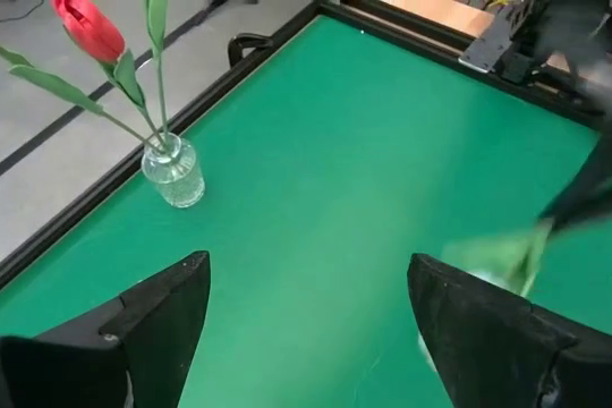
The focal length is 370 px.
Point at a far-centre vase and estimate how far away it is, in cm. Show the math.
Pixel: (172, 169)
Endpoints: (156, 185), (197, 158)
Size in pixels = √((197 - 156)² + (185 - 158)²) = 49 px
Physical size ≈ 6.2 cm
Depth = focal length × physical size / size in pixels = 370 × 6.2 / 49 = 46.8 cm
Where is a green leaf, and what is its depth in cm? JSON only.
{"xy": [43, 79], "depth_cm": 30.3}
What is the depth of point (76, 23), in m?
0.210
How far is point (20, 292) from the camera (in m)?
0.480
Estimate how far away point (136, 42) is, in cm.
205.1
